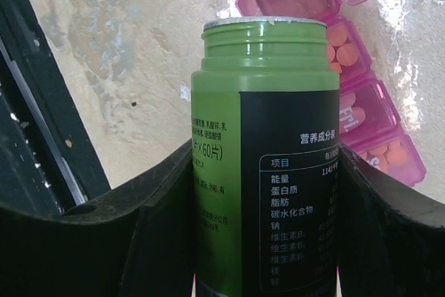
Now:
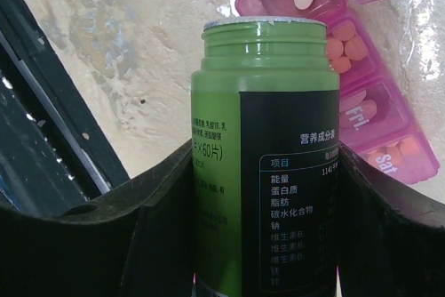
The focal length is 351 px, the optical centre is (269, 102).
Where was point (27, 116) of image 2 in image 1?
[11, 115]
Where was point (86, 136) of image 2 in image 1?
[69, 143]
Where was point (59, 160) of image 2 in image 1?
[37, 165]
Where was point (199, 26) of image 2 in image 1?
[198, 29]
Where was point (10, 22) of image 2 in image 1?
[8, 21]
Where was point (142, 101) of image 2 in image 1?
[133, 104]
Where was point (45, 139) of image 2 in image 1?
[26, 141]
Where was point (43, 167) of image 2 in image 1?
[19, 173]
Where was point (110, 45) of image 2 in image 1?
[108, 45]
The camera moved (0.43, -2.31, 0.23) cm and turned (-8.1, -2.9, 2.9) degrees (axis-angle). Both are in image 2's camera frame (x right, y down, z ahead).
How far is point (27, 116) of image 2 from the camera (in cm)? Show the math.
In image 1: (11, 115)
Lens distortion: too large to triangulate
Depth ~ 21.6 cm
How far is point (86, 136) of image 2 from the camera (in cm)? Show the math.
In image 1: (69, 143)
Lens distortion: small
With the camera's turn undone = (69, 143) rotated by (8.1, 2.9, -2.9) degrees = (94, 102)
Shift in y = 102 - 136 = -34 px
Pixels from centre = 102 - 102 = 0 px
Depth = (focal length * move down - pixels from centre * move ahead) / shift = (351 * (-2.31) - 0 * 0.23) / (-34) = (-810.81 - 0) / (-34) = -810.81 / (-34) = 23.8 cm
